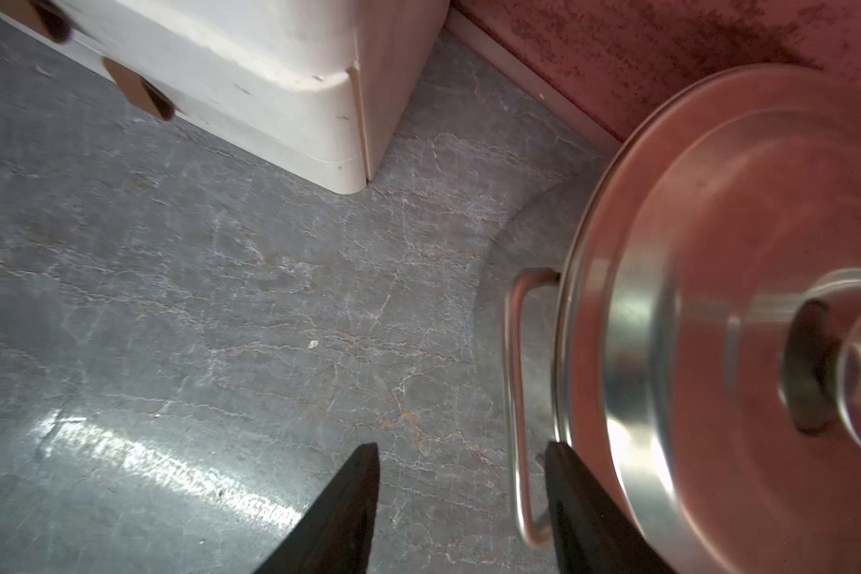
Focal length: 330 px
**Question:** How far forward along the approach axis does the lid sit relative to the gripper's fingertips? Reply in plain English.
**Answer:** The forward offset of the lid from the gripper's fingertips along the tool axis is 4.9 cm.

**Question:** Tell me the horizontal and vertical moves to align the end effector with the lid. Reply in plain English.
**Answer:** In its own frame, the gripper should go toward the lid by 11.9 cm to the right and 0.3 cm up.

